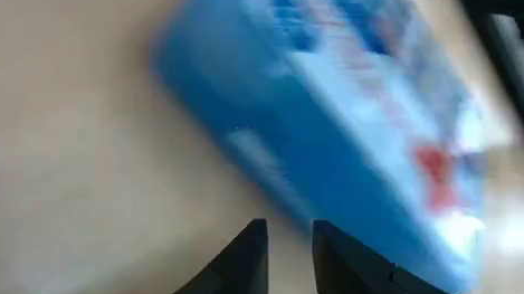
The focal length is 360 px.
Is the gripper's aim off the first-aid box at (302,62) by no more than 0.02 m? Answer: no
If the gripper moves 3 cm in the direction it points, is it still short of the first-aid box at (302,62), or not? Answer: no
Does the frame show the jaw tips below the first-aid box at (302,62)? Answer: yes
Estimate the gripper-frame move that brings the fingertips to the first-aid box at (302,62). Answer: 0.002 m to the right, 0.050 m up and 0.012 m forward
